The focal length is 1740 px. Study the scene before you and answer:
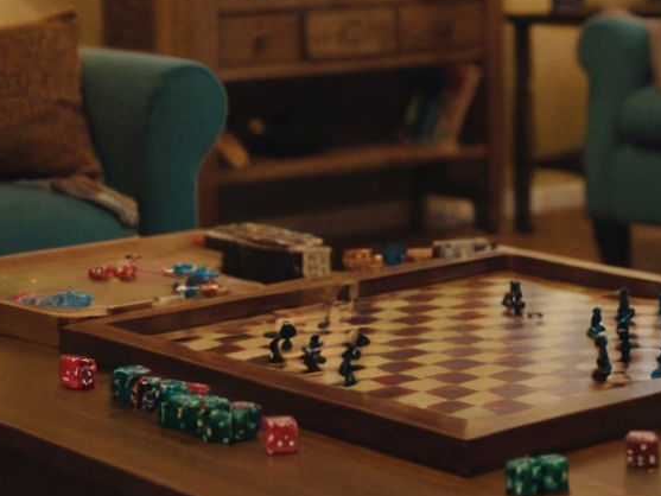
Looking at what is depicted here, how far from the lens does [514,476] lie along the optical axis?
1429 mm

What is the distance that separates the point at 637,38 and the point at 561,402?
276cm

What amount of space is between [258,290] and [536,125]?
3312 mm

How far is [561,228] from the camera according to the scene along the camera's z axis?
5.04 metres

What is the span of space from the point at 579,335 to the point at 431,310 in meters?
0.22

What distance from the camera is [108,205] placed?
128 inches

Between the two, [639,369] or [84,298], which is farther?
[84,298]

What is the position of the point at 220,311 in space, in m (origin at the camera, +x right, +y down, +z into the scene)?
(-0.13, 0.08, 2.11)

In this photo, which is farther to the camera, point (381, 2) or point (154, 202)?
point (381, 2)

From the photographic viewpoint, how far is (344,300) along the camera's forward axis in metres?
2.20

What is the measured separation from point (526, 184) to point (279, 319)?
118 inches

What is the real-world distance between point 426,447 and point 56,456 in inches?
13.9

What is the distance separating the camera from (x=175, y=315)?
2071mm

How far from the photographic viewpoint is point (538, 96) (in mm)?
5371

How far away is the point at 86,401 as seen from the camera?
1803 mm

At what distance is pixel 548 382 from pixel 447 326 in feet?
0.95

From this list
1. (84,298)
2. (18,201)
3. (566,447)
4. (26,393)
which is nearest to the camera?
(566,447)

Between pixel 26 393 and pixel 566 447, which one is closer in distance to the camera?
pixel 566 447

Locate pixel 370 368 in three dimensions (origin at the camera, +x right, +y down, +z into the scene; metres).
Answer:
(0.04, 0.13, 1.86)

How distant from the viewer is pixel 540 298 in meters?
2.21

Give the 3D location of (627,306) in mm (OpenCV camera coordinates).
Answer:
(342, 68, 1998)

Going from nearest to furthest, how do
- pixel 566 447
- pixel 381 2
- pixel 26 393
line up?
1. pixel 566 447
2. pixel 26 393
3. pixel 381 2

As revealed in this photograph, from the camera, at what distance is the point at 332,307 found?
7.13ft
